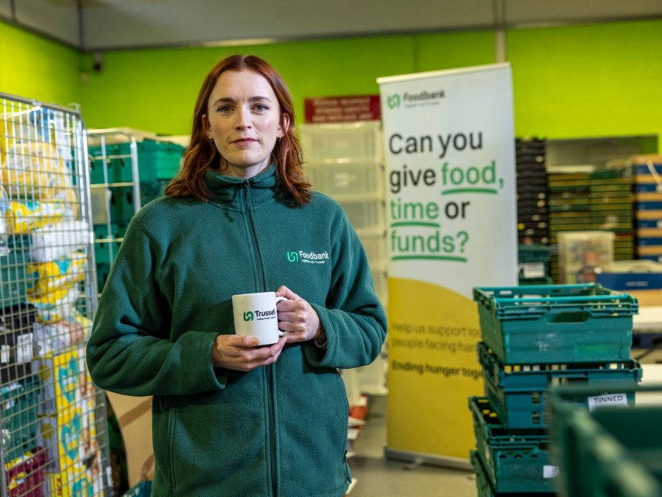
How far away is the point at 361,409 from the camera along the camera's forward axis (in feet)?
19.2

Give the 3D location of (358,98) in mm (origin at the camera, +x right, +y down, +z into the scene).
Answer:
(359, -1990, 9675)

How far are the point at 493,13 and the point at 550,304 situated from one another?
7.58m

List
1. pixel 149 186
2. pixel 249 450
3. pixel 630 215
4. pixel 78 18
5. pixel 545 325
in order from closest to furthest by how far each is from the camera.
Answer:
pixel 249 450, pixel 545 325, pixel 149 186, pixel 630 215, pixel 78 18

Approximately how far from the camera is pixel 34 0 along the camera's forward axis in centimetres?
884

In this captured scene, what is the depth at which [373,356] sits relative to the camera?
1.77 metres

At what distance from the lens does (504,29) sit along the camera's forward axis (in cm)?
940

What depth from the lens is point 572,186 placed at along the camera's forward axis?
27.4ft

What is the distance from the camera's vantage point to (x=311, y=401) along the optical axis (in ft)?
5.42

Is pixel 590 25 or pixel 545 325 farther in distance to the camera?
pixel 590 25

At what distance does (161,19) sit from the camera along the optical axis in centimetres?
982

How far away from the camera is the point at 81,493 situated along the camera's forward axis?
126 inches

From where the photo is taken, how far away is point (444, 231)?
14.4 ft

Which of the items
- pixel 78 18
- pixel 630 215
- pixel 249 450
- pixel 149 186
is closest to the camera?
pixel 249 450

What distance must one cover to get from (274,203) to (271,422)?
0.51 meters

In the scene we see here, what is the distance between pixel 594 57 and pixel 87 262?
7899mm

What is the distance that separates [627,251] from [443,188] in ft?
15.6

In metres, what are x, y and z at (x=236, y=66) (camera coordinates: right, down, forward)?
(-0.22, -0.42, 1.69)

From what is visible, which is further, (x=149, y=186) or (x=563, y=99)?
(x=563, y=99)

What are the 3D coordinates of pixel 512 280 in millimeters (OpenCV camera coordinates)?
(1056, 187, 4267)

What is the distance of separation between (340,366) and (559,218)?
7257mm

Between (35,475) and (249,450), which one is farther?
(35,475)

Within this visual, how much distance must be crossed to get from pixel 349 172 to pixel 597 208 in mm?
3629
